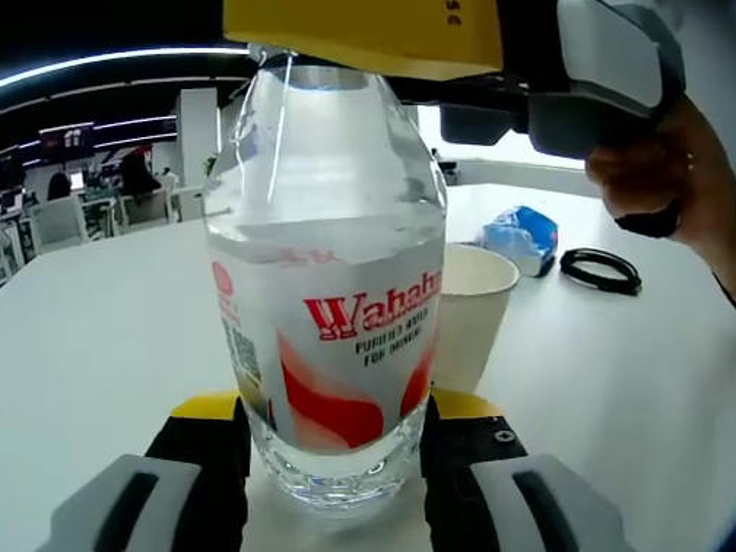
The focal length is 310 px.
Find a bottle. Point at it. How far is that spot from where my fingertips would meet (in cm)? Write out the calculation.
Where the fingertips would meet: pixel (337, 366), depth ≈ 12.4 cm
Bottle: pixel (326, 189), depth ≈ 5.8 cm
Ahead = object depth - fingertip depth = 5.8 - 12.4 = -6.6 cm
Right of the fingertips ≈ -0.1 cm
Down from the fingertips ≈ -6.2 cm
Straight-line distance = sqrt(ahead^2 + right^2 + down^2) = sqrt((-6.6)^2 + (-0.1)^2 + (-6.2)^2) = 9.1 cm
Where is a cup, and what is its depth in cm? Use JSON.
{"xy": [479, 279], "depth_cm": 14.5}
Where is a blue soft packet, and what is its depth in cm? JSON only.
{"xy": [520, 235], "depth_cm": 33.4}
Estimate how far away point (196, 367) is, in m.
0.19
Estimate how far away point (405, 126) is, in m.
0.07
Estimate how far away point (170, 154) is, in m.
4.52
